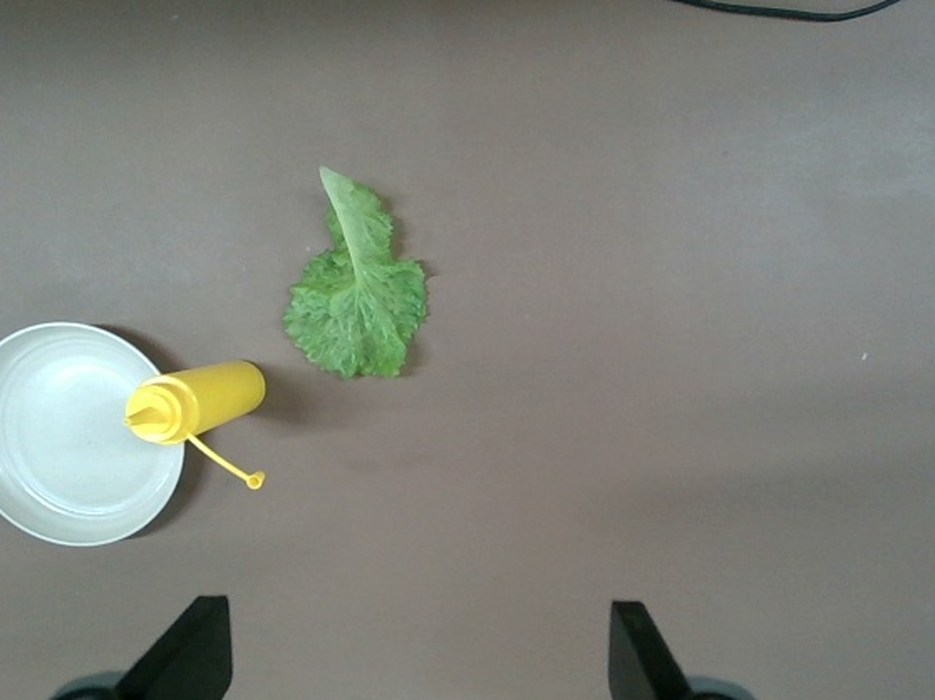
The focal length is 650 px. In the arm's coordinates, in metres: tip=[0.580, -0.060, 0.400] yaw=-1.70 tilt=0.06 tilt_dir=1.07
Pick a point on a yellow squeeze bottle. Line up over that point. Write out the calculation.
Yellow squeeze bottle: pixel (196, 397)
Going straight down, the gripper lands at: (475, 404)
Offset right in the image ≈ -0.185 m
Offset up in the image ≈ 0.023 m
Image right, in the arm's axes = (cos(yaw), sin(yaw)) = (cos(-1.70), sin(-1.70)) = (-0.129, -0.992)
Image up, in the arm's axes = (-sin(yaw), cos(yaw)) = (0.992, -0.129)
Move = offset right × image right + offset up × image up = -0.185 × (-0.129, -0.992) + 0.023 × (0.992, -0.129) = (0.047, 0.181) m
New position = tip + move = (0.580, -0.060) + (0.047, 0.181) = (0.627, 0.121) m
Distance to move = √(0.047² + 0.181²) = 0.187 m
Lined up already (within 0.02 m)? 0.187 ≥ 0.02, so no
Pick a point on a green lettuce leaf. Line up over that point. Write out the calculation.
Green lettuce leaf: pixel (359, 292)
Going straight down, the gripper lands at: (475, 404)
Offset right in the image ≈ -0.095 m
Offset up in the image ≈ 0.097 m
Image right, in the arm's axes = (cos(yaw), sin(yaw)) = (cos(-1.70), sin(-1.70)) = (-0.129, -0.992)
Image up, in the arm's axes = (-sin(yaw), cos(yaw)) = (0.992, -0.129)
Move = offset right × image right + offset up × image up = -0.095 × (-0.129, -0.992) + 0.097 × (0.992, -0.129) = (0.108, 0.082) m
New position = tip + move = (0.580, -0.060) + (0.108, 0.082) = (0.688, 0.022) m
Distance to move = √(0.108² + 0.082²) = 0.136 m
Lined up already (within 0.02 m)? 0.136 ≥ 0.02, so no
